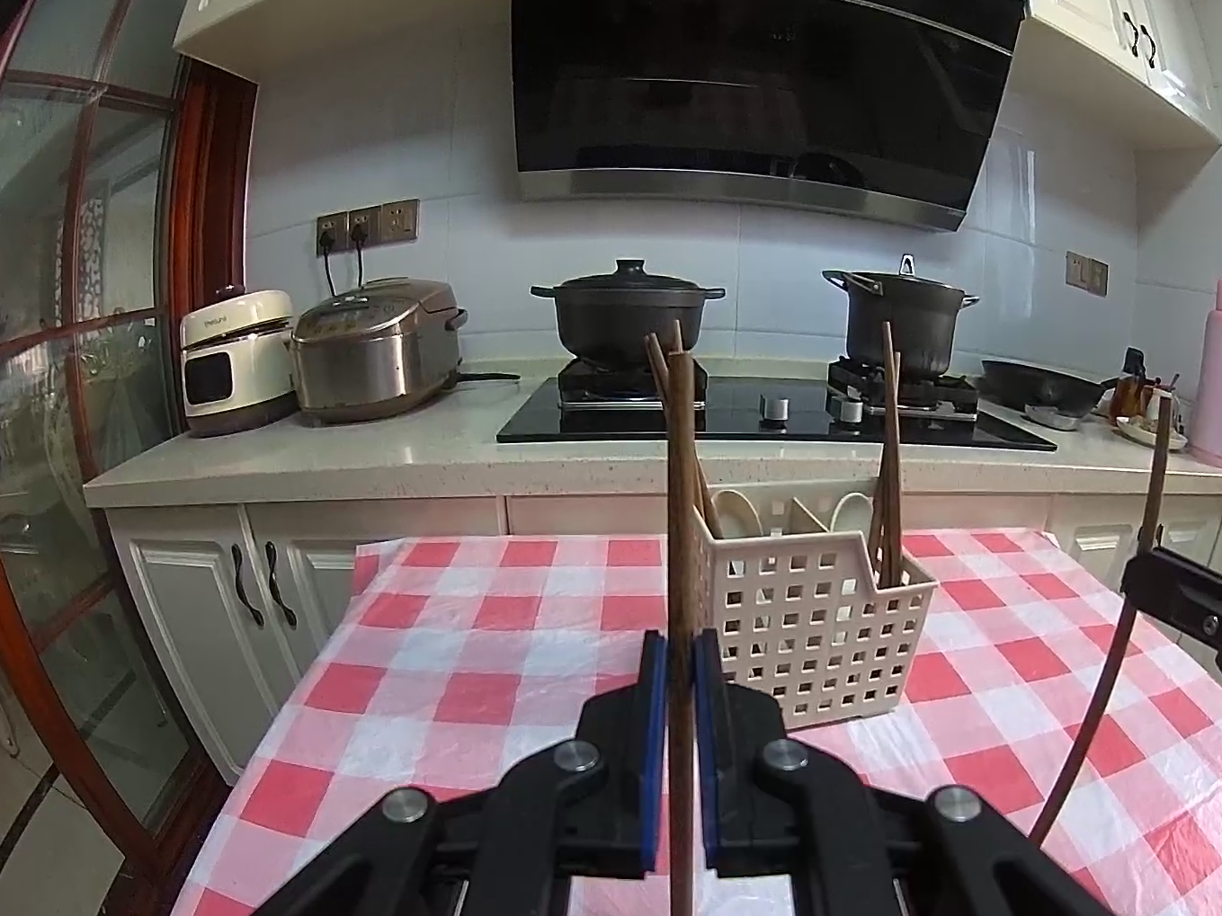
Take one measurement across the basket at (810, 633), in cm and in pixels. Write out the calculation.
Actual size ≈ 16.0 cm
Edge pixels: (808, 481), (830, 721)
Size in the image = √((830 − 808)² + (721 − 481)²) = 241 px
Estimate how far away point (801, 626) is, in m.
0.30
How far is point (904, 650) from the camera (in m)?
0.33
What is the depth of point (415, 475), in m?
0.56
